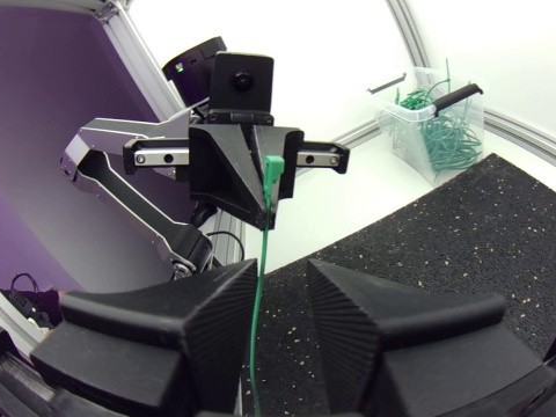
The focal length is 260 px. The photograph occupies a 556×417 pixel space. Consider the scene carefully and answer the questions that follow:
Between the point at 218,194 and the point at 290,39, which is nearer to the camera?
the point at 218,194

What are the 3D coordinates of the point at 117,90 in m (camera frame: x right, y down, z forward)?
(-1.548, -1.099, 1.998)

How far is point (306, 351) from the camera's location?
0.327 metres

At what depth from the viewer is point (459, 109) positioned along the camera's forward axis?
0.359 meters

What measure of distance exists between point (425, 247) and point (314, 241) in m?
0.224

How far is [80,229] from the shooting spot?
1.236 meters

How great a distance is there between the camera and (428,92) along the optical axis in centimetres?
46.8

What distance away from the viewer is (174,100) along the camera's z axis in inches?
24.45

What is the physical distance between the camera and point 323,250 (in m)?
0.469

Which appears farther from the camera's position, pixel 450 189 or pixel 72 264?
pixel 72 264

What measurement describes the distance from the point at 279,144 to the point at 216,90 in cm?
7.4

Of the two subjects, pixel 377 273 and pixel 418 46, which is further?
pixel 418 46

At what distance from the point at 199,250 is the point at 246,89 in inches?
12.32

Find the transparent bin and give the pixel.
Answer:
(434, 122)

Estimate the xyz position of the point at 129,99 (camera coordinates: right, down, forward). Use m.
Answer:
(-1.487, -1.062, 2.149)

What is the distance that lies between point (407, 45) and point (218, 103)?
0.744 meters

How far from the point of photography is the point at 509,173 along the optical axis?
0.343 metres

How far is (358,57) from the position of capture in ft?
2.131
